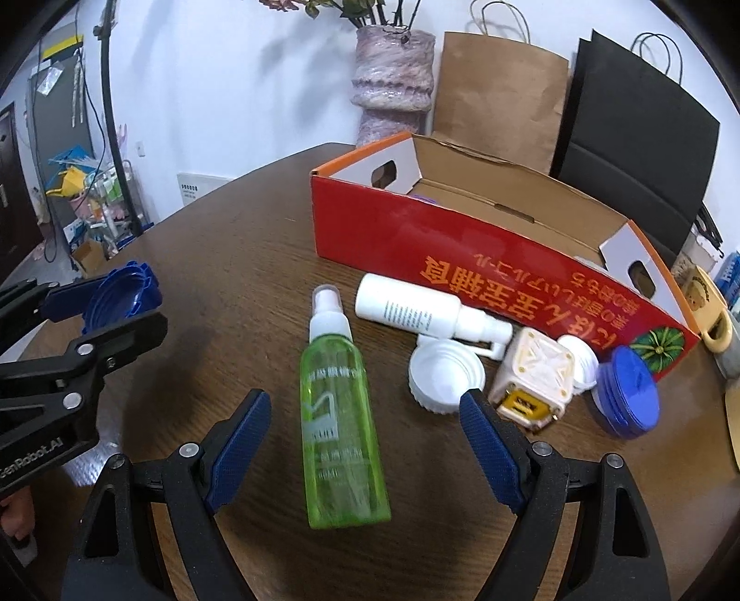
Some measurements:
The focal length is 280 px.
**Question:** To get the green spray bottle located at (340,430) over to the white spray bottle located at (416,307), would it have to move closer to the camera or farther from the camera?
**Answer:** Farther.

**Question:** In camera terms, the target is the green spray bottle located at (340,430): what left/right, up/down and forward/back move should the white cap located at (444,379) make to get there? A rough figure will do.
**Answer:** Left: 0.05 m, down: 0.01 m, back: 0.04 m.

**Question:** On screen, must the green spray bottle located at (340,430) move down or up to reach the white spray bottle located at (416,307)?
**Answer:** Up.

